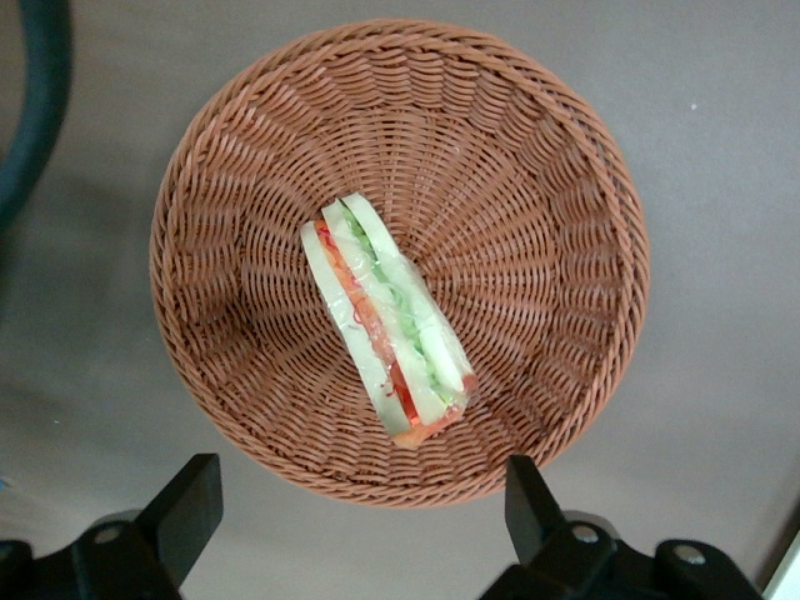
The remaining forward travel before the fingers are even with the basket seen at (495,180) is 0.157 metres.
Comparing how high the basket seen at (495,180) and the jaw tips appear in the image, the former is higher.
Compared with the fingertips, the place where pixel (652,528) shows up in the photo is lower.
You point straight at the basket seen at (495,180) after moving 0.070 metres right and 0.106 metres up.
